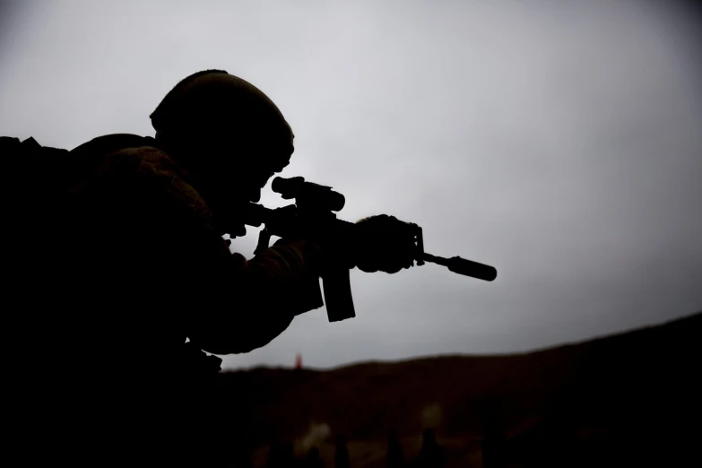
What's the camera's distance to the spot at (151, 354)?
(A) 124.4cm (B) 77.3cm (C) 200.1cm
(B)
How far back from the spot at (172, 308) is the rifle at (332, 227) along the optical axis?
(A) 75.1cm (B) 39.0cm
(B)
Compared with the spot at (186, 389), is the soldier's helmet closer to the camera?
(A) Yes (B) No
(B)
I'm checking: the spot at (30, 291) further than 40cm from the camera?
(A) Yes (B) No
(A)
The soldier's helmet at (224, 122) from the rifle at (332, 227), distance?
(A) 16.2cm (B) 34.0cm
(B)
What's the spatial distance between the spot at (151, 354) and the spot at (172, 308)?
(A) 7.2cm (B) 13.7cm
(A)
